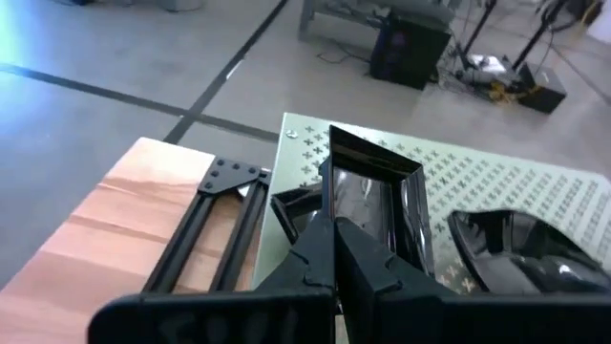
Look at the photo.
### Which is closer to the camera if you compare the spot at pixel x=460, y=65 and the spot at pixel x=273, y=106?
the spot at pixel x=273, y=106

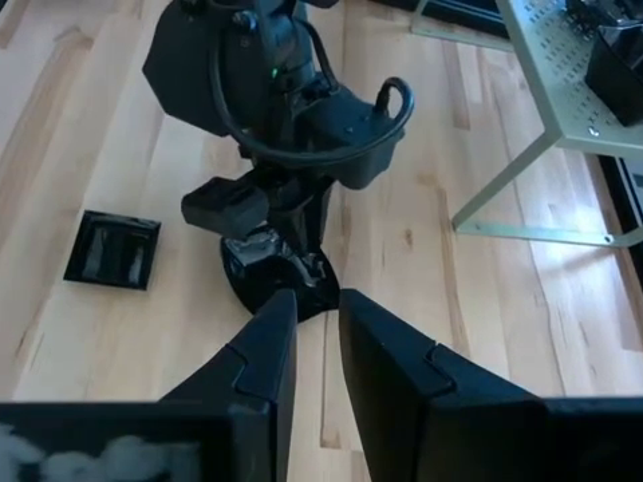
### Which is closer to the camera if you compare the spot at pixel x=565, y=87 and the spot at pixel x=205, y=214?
the spot at pixel x=205, y=214

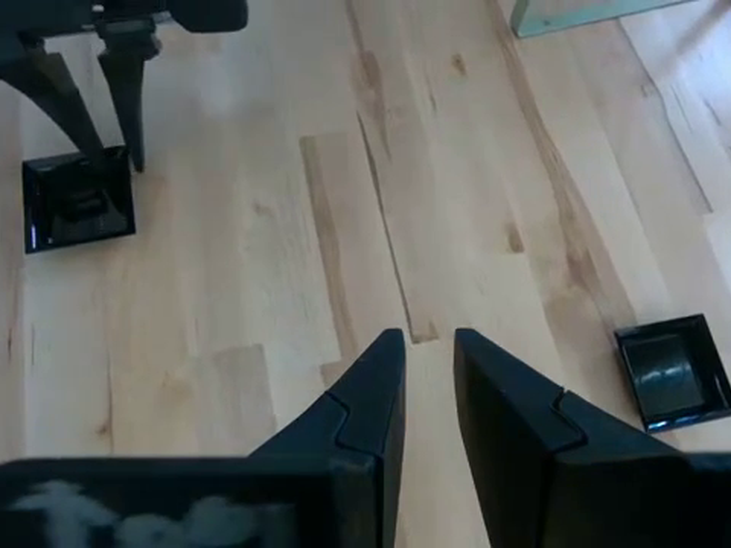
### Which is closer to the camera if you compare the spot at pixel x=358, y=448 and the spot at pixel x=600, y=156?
the spot at pixel x=358, y=448

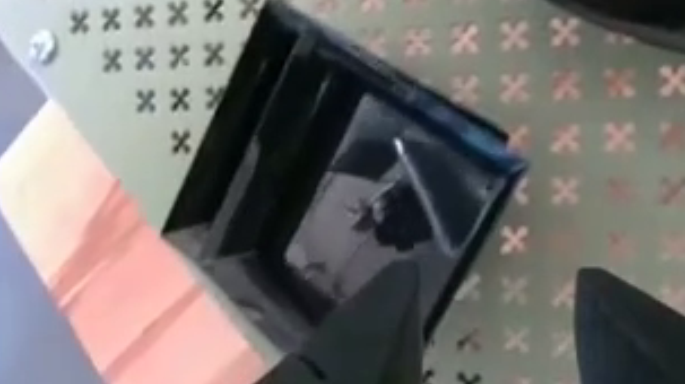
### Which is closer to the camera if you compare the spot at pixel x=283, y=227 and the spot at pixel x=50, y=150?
the spot at pixel x=283, y=227

